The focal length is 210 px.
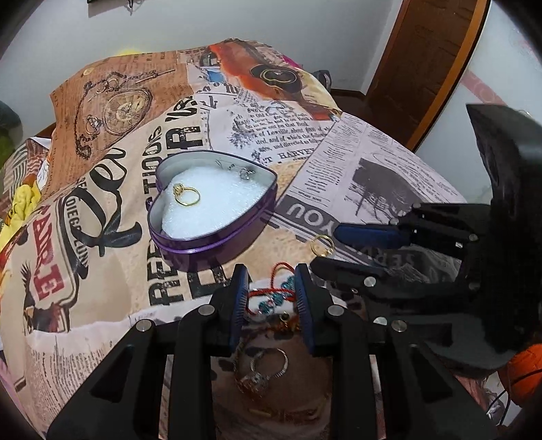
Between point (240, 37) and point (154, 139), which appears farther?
point (240, 37)

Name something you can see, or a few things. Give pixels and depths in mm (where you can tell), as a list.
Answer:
- purple heart-shaped tin [203, 245]: 120 mm
- wooden door [419, 65]: 1051 mm
- pale stone [322, 245]: 160 mm
- gold ring [186, 194]

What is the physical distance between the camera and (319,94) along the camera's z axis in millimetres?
536

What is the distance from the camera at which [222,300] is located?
88mm

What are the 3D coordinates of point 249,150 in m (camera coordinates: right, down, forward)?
(-0.024, -0.076, 0.222)

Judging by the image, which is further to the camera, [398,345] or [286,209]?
[286,209]

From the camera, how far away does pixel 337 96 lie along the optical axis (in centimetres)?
173.0

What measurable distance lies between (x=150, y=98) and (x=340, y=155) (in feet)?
1.335

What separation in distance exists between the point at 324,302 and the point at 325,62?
1.917 metres

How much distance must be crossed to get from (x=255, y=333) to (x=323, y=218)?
0.107 metres

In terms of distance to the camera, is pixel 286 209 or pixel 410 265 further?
pixel 286 209

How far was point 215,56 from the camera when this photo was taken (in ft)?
1.671

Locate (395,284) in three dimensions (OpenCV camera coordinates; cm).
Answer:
(6.6, 3.5, 9.5)

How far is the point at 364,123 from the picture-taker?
0.978ft

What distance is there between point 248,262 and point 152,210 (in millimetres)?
75

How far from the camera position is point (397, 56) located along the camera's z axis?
1186mm

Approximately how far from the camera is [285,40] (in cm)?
108.3

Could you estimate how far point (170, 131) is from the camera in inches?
7.88
